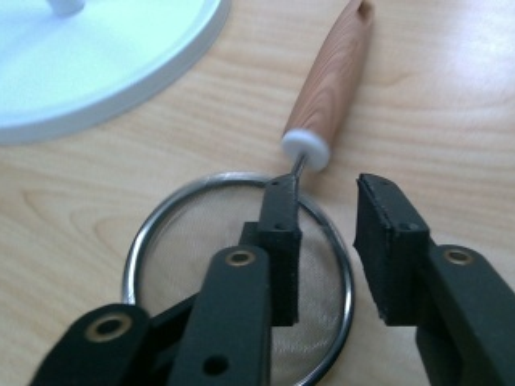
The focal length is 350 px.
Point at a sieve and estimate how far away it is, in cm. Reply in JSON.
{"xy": [193, 225], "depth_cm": 14.7}
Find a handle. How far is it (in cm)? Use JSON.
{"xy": [327, 94], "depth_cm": 14.7}
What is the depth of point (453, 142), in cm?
15.6
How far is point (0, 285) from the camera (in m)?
0.142
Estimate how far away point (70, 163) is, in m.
0.172
